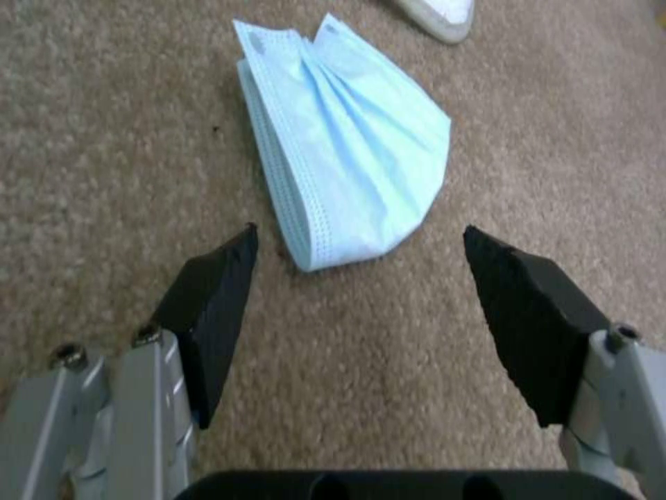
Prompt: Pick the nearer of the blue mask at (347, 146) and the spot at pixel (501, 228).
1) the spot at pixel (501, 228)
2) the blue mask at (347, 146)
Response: 2

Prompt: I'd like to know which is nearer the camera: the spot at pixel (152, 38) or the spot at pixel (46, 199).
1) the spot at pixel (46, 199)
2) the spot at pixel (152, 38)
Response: 1

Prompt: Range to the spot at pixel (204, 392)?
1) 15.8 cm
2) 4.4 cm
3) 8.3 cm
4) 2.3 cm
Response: 3

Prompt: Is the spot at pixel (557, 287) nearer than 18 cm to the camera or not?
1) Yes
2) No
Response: 1

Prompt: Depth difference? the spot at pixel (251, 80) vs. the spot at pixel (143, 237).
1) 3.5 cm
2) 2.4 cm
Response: 2

